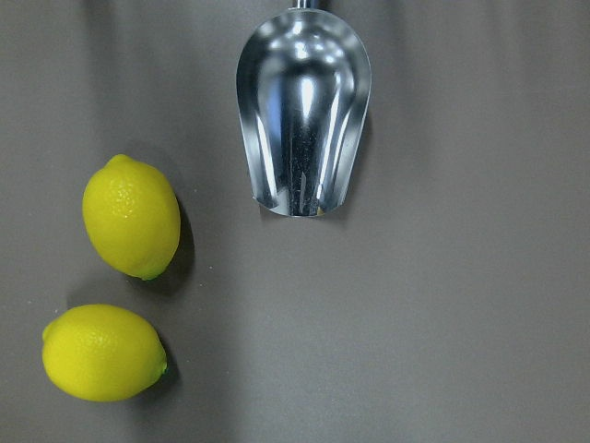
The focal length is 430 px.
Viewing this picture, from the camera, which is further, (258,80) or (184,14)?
(184,14)

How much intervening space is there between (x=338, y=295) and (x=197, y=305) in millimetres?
118

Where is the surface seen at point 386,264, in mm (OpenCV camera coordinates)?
(74, 36, 351)

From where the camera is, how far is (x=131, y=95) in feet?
1.155

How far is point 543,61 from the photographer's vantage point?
0.340m

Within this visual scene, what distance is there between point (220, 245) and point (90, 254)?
11.0 centimetres

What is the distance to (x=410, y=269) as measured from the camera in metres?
0.350

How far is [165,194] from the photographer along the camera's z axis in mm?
313

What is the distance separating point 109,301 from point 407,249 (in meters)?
0.252

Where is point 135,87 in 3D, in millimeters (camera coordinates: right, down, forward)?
(-132, -110, 352)

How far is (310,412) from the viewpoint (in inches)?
14.04

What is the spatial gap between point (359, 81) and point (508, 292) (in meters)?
0.208

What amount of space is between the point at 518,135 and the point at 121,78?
0.327 metres

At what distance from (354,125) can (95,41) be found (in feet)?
0.739

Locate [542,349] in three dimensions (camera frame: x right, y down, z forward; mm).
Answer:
(202, 106, 350)

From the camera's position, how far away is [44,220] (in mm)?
358

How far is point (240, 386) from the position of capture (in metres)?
0.358

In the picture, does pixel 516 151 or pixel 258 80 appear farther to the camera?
pixel 516 151

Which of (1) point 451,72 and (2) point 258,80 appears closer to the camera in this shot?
(2) point 258,80

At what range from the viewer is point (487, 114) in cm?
34.3

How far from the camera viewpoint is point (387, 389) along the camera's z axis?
35.4cm
